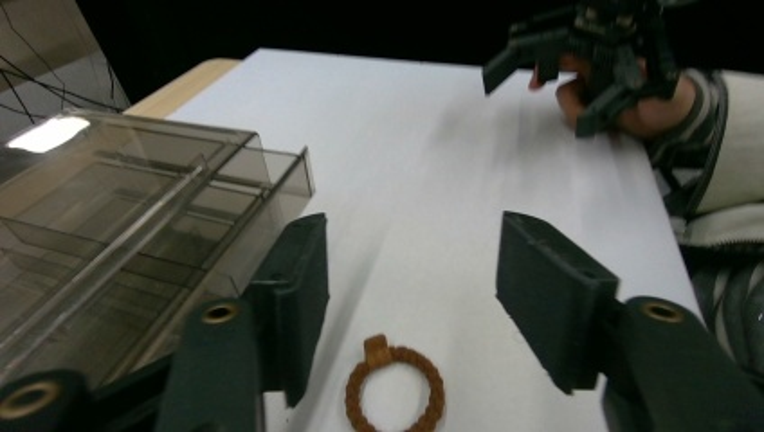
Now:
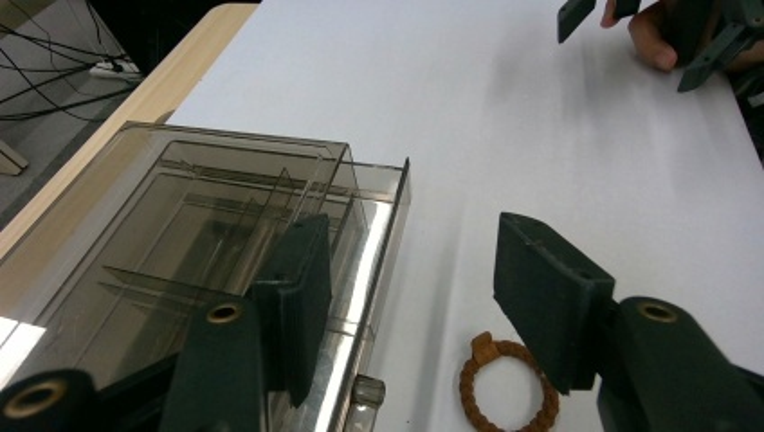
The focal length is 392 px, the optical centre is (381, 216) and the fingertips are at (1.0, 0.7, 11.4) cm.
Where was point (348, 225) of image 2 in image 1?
[259, 223]
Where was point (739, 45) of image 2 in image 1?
[620, 102]
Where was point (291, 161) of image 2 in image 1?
[204, 146]
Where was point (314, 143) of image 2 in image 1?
[226, 131]
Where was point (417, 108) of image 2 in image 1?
[362, 146]
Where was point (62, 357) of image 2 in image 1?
out of view
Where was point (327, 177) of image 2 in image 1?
[223, 159]
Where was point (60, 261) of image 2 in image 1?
out of view
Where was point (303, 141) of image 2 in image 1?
[220, 129]
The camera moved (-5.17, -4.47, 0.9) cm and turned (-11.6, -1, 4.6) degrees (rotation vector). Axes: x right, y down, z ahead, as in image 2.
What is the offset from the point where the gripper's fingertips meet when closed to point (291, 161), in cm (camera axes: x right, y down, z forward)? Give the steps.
In image 1: (204, 146)
Lens distortion: small
Corrected for the turn = (204, 146) rotated by (11.6, 1, -4.6) degrees = (194, 76)
Shift in x = 194 − 291 = -97 px
Pixels from centre = 194 − 381 = -187 px
Depth = (focal length × move right − pixels from centre × move ahead) / shift = (392 × (-5.17) − (-187) × 0.9) / (-97) = (-2026.64 − (-168.3)) / (-97) = -1858.34 / (-97) = 19.2 cm
Right of the camera = (x − centre x) × depth / focal length = (291 − 381) × 19.2 / 392 = -4.4 cm
Down from the camera = (y − centre y) × depth / focal length = (161 − 216) × 19.2 / 392 = -2.7 cm
Offset = (right, down, depth) − fingertips = (-4.4, -2.7, 19.2) − (1.0, 0.7, 11.4) = (-5.4, -3.4, 7.8) cm
If I closed now, would that point be between the fingertips? no
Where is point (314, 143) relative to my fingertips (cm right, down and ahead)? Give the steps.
In image 1: (226, 131)
Lens distortion: small
Corrected for the turn = (226, 131) rotated by (11.6, 1, -4.6) degrees = (214, 58)
Shift in x = 214 − 314 = -100 px
Pixels from centre = 214 − 381 = -167 px
Depth = (focal length × move right − pixels from centre × move ahead) / shift = (392 × (-5.17) − (-167) × 0.9) / (-100) = (-2026.64 − (-150.3)) / (-100) = -1876.34 / (-100) = 18.8 cm
Right of the camera = (x − centre x) × depth / focal length = (314 − 381) × 18.8 / 392 = -3.2 cm
Down from the camera = (y − centre y) × depth / focal length = (143 − 216) × 18.8 / 392 = -3.5 cm
Offset = (right, down, depth) − fingertips = (-3.2, -3.5, 18.8) − (1.0, 0.7, 11.4) = (-4.2, -4.2, 7.4) cm
If I closed now, would that point be between the fingertips? no
